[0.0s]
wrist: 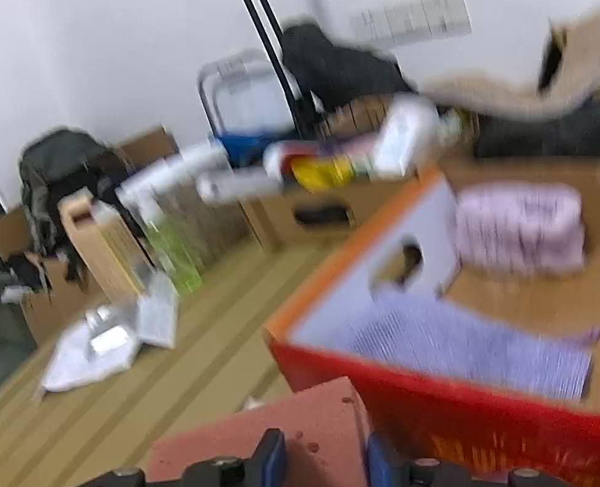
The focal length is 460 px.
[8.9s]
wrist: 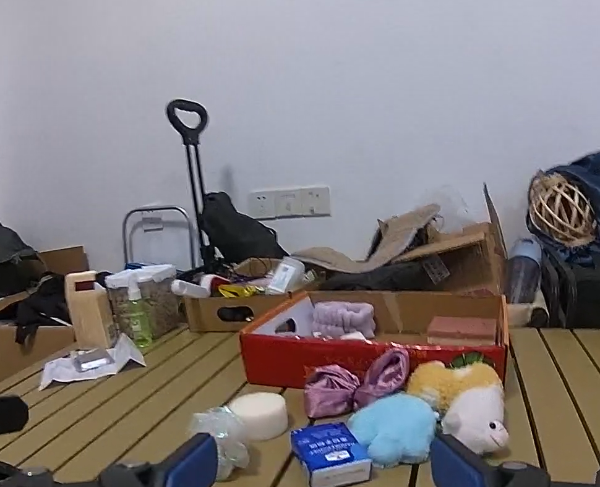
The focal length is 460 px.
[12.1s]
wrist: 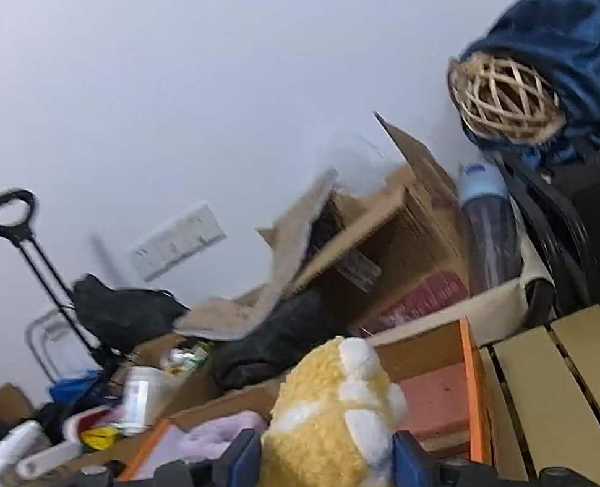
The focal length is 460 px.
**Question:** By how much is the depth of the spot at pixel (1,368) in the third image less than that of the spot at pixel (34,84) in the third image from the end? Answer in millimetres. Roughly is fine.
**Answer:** 250

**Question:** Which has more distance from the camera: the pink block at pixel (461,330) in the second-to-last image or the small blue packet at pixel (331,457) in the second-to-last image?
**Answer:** pink block

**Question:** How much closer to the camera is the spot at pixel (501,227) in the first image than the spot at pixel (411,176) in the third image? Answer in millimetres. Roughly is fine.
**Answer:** 480

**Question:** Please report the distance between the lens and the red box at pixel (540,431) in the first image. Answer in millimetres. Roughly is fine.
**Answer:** 138

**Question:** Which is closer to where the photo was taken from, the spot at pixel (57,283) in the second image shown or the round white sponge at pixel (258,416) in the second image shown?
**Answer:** round white sponge at pixel (258,416) in the second image shown

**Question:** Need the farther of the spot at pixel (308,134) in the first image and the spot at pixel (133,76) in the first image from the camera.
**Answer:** spot at pixel (133,76) in the first image

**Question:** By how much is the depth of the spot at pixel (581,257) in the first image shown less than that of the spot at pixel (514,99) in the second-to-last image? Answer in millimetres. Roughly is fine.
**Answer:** 861

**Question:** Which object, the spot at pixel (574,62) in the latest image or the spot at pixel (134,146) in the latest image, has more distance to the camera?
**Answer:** spot at pixel (134,146) in the latest image

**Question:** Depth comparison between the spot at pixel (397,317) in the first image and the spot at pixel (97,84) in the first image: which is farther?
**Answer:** spot at pixel (97,84) in the first image

